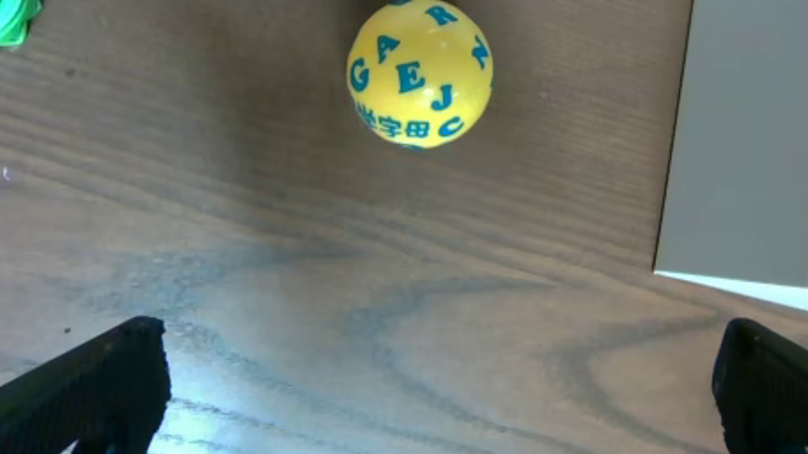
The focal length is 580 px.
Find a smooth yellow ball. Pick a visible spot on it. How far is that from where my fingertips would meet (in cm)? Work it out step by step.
Where the fingertips would meet: at (426, 350), depth ≈ 9.5 cm
Smooth yellow ball: at (419, 64), depth ≈ 23.0 cm
Forward = object depth - fingertip depth = 23.0 - 9.5 = 13.5 cm
Right of the fingertips ≈ -0.4 cm
Down from the fingertips ≈ -6.6 cm
Straight-line distance = √(forward² + right² + down²) = √(13.5² + (-0.4)² + (-6.6)²) = 15.0 cm
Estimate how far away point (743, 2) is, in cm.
30.7
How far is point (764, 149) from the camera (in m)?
0.265
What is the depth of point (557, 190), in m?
0.309
